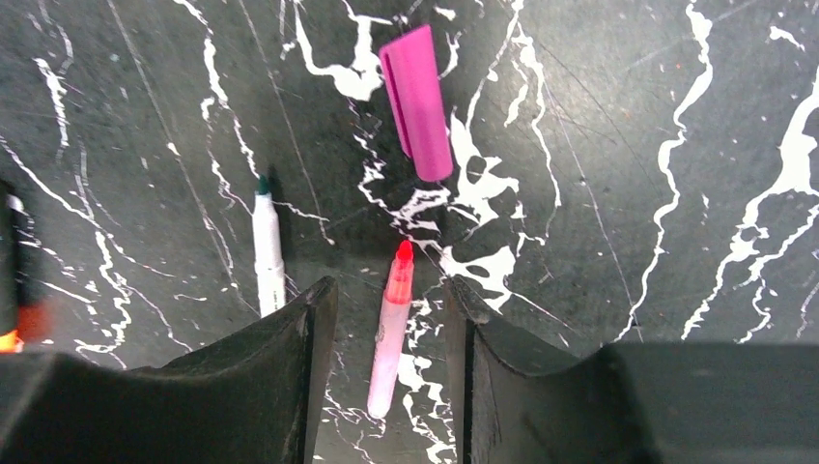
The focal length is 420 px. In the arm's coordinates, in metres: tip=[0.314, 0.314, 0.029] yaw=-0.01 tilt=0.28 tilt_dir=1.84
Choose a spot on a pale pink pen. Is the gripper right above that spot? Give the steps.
Pale pink pen: pixel (396, 302)
Spot straight below the gripper: (390, 269)
Error right in the image ~ 0.002 m
Error up in the image ~ -0.014 m
Image right, in the arm's axes = (cos(yaw), sin(yaw)) = (cos(-0.01), sin(-0.01)) = (1.000, -0.010)
Image up, in the arm's axes = (-sin(yaw), cos(yaw)) = (0.010, 1.000)
Move = error right * image right + error up * image up = 0.002 * (1.000, -0.010) + (-0.014) * (0.010, 1.000) = (0.002, -0.014) m
Goal = tip + move = (0.314, 0.314) + (0.002, -0.014) = (0.316, 0.300) m
Length of the move = sqrt(0.002**2 + (-0.014)**2) = 0.014 m
Lined up (within 0.02 m)? 0.014 < 0.02, so yes
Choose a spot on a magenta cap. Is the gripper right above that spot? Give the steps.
Magenta cap: pixel (408, 53)
Spot straight below the gripper: (390, 269)
Error right in the image ~ 0.007 m
Error up in the image ~ 0.078 m
Image right, in the arm's axes = (cos(yaw), sin(yaw)) = (cos(-0.01), sin(-0.01)) = (1.000, -0.010)
Image up, in the arm's axes = (-sin(yaw), cos(yaw)) = (0.010, 1.000)
Move = error right * image right + error up * image up = 0.007 * (1.000, -0.010) + 0.078 * (0.010, 1.000) = (0.008, 0.078) m
Goal = tip + move = (0.314, 0.314) + (0.008, 0.078) = (0.322, 0.392) m
Length of the move = sqrt(0.008**2 + 0.078**2) = 0.078 m
Lined up (within 0.02 m)? 0.078 >= 0.02, so no
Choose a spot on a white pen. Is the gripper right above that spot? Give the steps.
White pen: pixel (266, 217)
Spot straight below the gripper: (390, 269)
Error right in the image ~ -0.041 m
Error up in the image ~ 0.025 m
Image right, in the arm's axes = (cos(yaw), sin(yaw)) = (cos(-0.01), sin(-0.01)) = (1.000, -0.010)
Image up, in the arm's axes = (-sin(yaw), cos(yaw)) = (0.010, 1.000)
Move = error right * image right + error up * image up = -0.041 * (1.000, -0.010) + 0.025 * (0.010, 1.000) = (-0.041, 0.025) m
Goal = tip + move = (0.314, 0.314) + (-0.041, 0.025) = (0.273, 0.339) m
Length of the move = sqrt((-0.041)**2 + 0.025**2) = 0.048 m
Lined up (within 0.02 m)? 0.048 >= 0.02, so no
